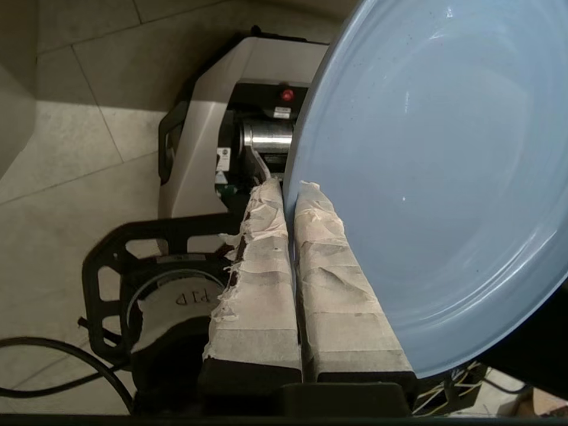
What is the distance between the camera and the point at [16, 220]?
Roughly 102.6 cm from the viewpoint.
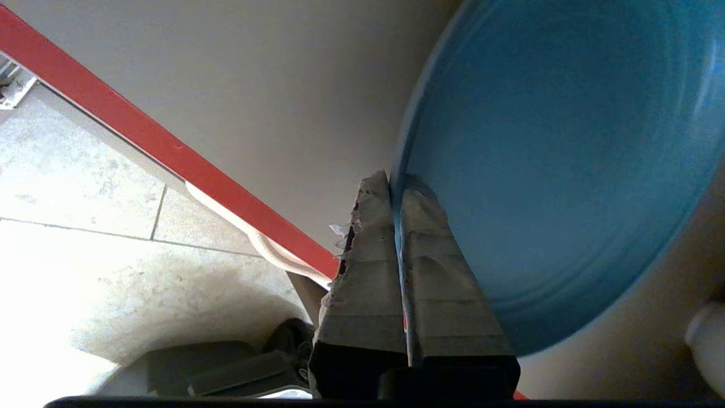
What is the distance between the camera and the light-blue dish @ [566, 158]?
Roughly 20.0 cm from the viewpoint.
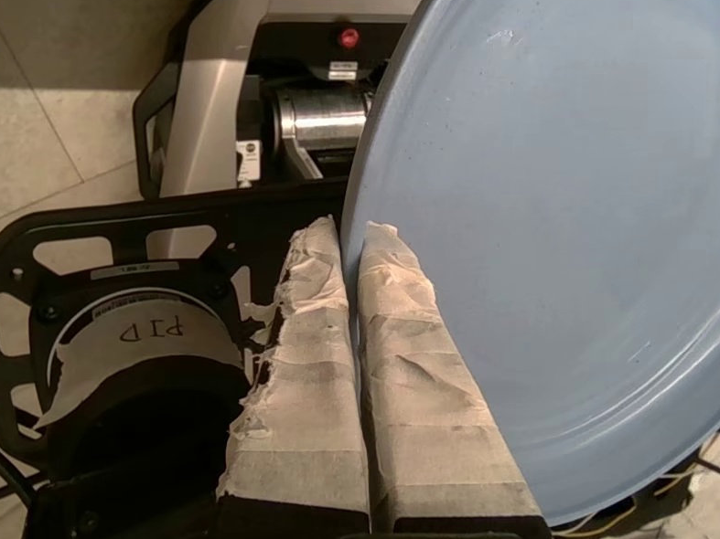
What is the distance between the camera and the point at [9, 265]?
Roughly 25.1 cm from the viewpoint.
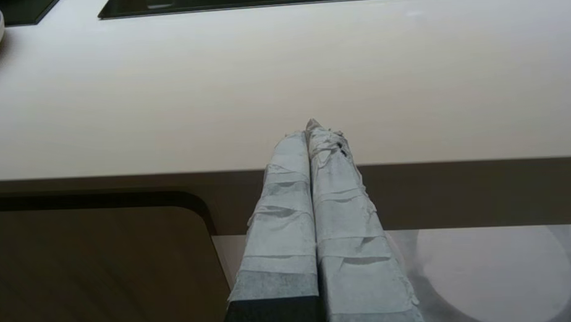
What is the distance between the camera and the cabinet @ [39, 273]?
Roughly 36.1 cm from the viewpoint.
